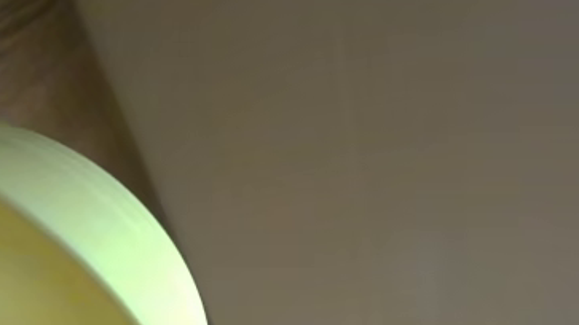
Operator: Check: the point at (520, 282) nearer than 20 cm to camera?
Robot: no
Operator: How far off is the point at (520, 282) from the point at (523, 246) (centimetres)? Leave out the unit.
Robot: 4.2
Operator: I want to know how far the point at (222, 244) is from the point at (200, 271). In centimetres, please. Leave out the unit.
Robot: 4.7
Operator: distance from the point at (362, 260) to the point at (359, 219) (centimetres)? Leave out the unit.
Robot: 4.9
